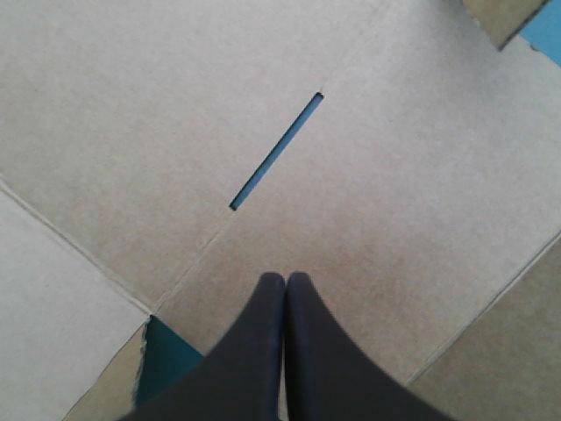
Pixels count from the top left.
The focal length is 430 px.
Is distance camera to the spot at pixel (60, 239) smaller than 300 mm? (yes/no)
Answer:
Yes
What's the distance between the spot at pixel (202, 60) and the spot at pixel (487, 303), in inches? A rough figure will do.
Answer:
Close to 6 in.
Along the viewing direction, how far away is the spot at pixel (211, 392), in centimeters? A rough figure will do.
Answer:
The camera is 7 cm from the spot at pixel (211, 392).
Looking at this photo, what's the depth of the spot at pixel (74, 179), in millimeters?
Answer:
189 mm from the camera.
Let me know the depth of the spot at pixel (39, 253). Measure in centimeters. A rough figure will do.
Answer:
Roughly 19 cm.
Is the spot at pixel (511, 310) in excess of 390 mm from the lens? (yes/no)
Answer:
No
